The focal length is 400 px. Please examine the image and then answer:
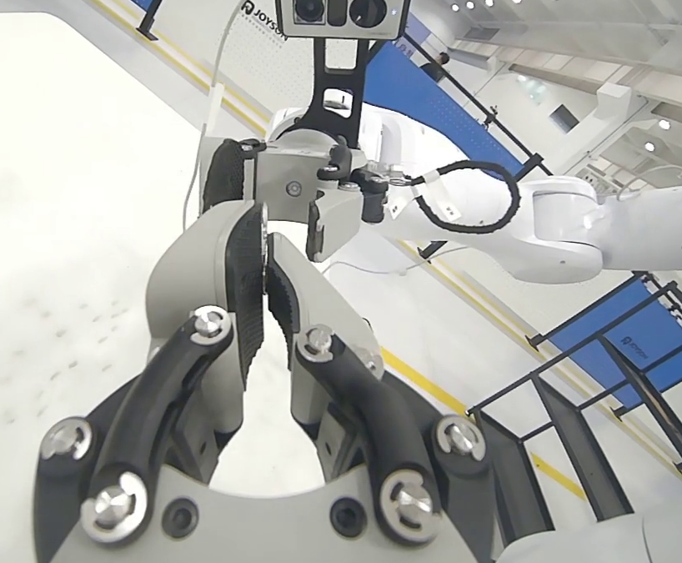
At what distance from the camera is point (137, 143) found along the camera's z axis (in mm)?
471

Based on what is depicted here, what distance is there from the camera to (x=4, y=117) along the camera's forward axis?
32.3 centimetres

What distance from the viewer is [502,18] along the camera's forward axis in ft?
21.58

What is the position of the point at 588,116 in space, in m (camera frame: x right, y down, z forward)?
(3.344, -2.233, 5.629)

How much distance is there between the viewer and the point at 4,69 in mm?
359

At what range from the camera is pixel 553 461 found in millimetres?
2950

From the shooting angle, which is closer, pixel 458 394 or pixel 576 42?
pixel 458 394

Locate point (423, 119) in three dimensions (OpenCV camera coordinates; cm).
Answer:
(63.5, -123.3, 306.1)

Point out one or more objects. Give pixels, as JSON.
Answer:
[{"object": "small silver key", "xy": [265, 222]}]

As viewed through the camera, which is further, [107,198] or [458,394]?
[458,394]

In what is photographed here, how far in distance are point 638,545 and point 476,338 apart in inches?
128.21

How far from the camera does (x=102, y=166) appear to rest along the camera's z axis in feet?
1.28

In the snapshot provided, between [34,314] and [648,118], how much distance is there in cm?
708.9

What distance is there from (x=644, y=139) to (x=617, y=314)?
323.7 cm

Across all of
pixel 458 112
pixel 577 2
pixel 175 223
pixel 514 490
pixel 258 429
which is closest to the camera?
pixel 258 429

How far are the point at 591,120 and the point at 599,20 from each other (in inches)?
67.96

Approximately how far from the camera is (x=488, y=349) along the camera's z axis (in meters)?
3.51

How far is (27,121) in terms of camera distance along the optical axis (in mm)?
342
